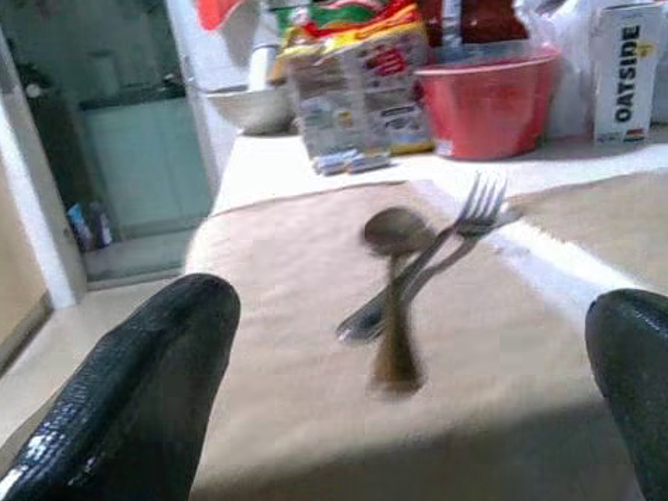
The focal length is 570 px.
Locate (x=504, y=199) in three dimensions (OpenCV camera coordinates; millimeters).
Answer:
(116, -34, 379)

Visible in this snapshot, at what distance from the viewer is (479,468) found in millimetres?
185

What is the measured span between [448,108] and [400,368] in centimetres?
32.1

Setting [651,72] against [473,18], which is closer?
[651,72]

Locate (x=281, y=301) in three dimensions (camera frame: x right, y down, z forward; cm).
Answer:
(-2.6, 2.6, 28.8)

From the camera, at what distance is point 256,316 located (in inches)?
10.86

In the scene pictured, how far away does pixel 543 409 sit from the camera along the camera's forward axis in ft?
0.61

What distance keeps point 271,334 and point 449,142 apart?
30.5 cm

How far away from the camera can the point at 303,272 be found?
0.32 meters

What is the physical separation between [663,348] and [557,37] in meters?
0.45

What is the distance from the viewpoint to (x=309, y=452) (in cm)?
18.3

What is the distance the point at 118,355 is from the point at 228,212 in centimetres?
38.1

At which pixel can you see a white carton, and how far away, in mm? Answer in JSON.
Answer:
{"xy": [625, 66], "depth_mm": 444}

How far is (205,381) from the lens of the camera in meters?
0.09

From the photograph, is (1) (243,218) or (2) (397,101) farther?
(2) (397,101)

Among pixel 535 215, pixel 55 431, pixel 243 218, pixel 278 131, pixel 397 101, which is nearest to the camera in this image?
pixel 55 431

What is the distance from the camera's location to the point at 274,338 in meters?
0.25

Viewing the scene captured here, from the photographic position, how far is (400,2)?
1.779 ft
